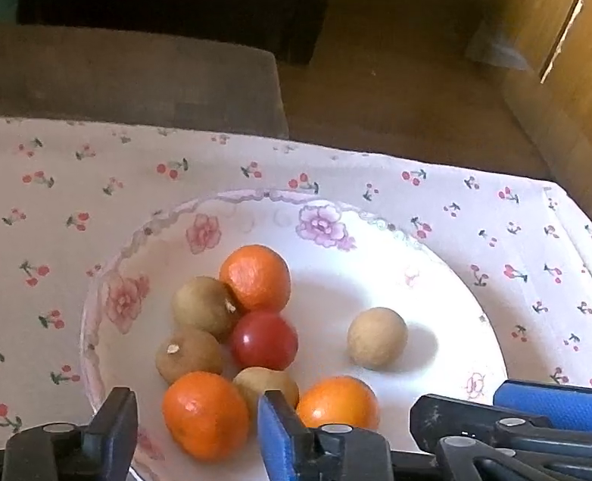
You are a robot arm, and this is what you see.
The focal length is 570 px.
The actual distance between the surface at (70, 298) and the surface at (216, 365) is close to 9cm.
Looking through the camera, the surface at (110, 138) is about 34cm away.
Between the surface at (216, 365) and the surface at (216, 107), the one that comes first in depth is the surface at (216, 365).
